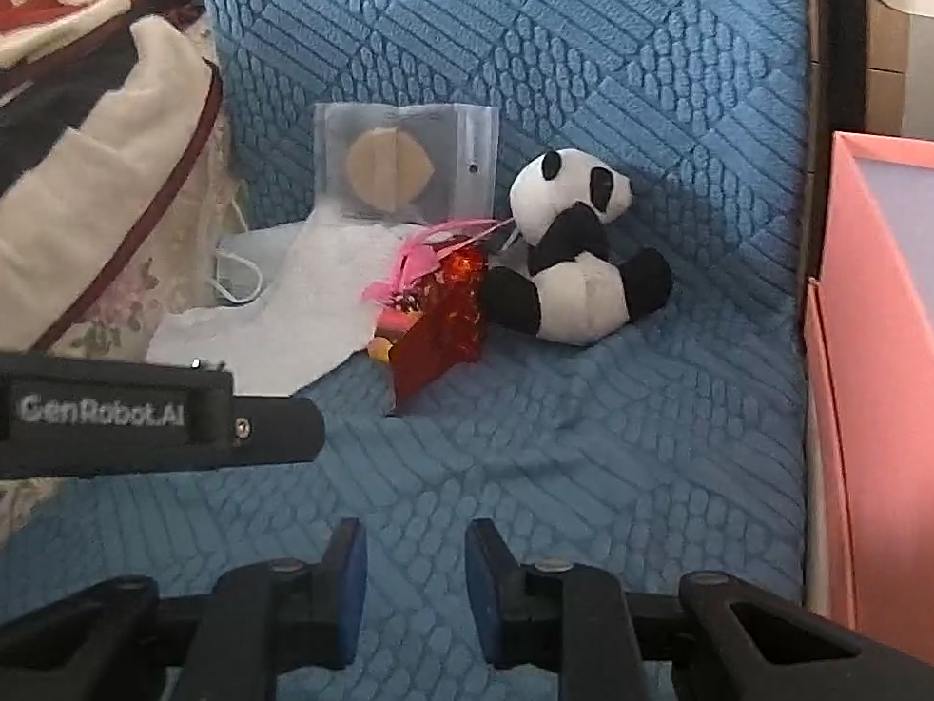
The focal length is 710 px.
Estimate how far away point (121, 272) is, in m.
0.39
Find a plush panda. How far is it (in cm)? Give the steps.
Pixel: (575, 295)
Edge pixels: (560, 343), (612, 169)
Span in the image = sqrt((612 - 560)^2 + (343 - 169)^2) = 182 px
True span: about 9.7 cm
Distance = focal length * true span / span in the image = 710 * 9.7 / 182 = 37.8 cm
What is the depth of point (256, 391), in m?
0.39
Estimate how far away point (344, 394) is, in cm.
37.9
